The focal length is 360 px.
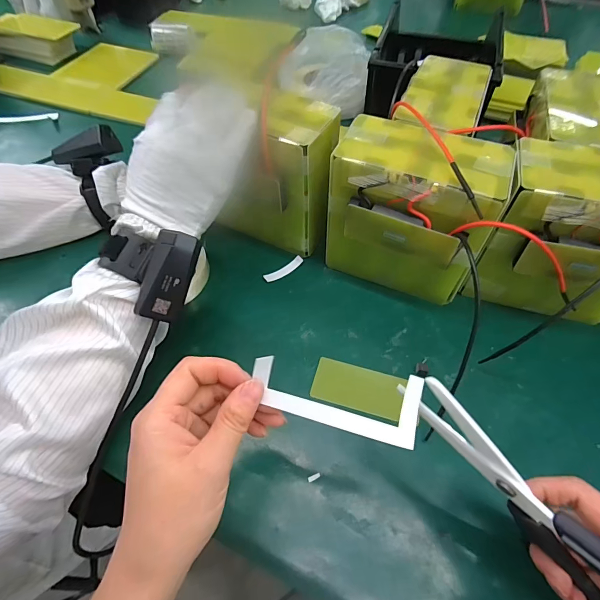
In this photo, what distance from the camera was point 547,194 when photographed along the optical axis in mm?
256

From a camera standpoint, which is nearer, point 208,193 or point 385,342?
point 208,193

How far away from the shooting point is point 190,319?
1.233 ft

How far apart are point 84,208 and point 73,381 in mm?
233

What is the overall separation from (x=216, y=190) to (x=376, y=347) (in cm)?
20.8

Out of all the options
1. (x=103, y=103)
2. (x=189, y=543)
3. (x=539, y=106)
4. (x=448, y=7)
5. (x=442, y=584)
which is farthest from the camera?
(x=448, y=7)

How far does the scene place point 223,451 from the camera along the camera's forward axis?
0.190 metres

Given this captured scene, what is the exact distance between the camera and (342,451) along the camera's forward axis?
29.5cm

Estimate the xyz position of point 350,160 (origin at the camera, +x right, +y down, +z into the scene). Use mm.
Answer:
(42, -113, 284)

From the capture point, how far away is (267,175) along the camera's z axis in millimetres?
337

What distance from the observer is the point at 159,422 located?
19.1cm

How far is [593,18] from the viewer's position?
2.602 ft

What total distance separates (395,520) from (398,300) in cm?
20.1

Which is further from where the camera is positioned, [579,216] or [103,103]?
[103,103]

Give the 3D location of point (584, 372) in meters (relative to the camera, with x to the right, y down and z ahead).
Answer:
(0.271, 0.068, 0.328)

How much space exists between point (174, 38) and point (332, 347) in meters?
0.696

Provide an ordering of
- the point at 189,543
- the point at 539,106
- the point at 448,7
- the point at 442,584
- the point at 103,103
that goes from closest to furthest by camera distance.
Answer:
the point at 189,543, the point at 442,584, the point at 539,106, the point at 103,103, the point at 448,7

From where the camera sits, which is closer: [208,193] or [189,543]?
[189,543]

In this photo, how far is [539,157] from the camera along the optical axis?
27.5cm

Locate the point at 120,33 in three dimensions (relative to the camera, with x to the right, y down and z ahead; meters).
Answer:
(-0.402, -0.601, 0.816)

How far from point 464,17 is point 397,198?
809mm

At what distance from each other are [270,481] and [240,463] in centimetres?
2.8

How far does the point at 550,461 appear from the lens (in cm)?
28.3
